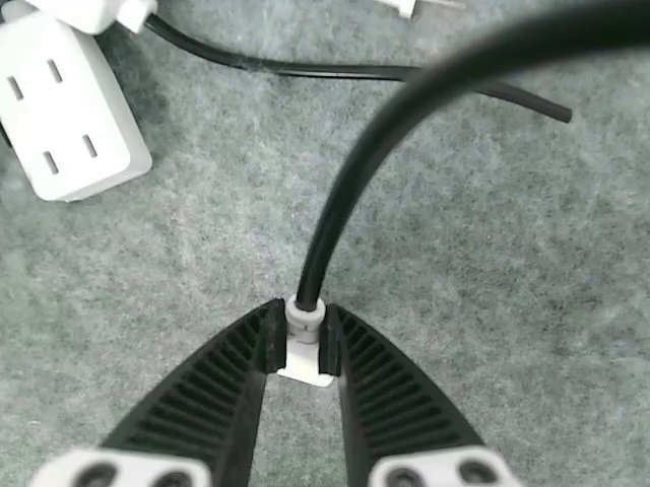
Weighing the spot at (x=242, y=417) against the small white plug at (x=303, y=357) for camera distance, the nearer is the spot at (x=242, y=417).
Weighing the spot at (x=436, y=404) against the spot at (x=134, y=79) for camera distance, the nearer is the spot at (x=436, y=404).
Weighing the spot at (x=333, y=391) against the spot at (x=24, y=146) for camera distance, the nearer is the spot at (x=24, y=146).
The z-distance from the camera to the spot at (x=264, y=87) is 5.7 inches.
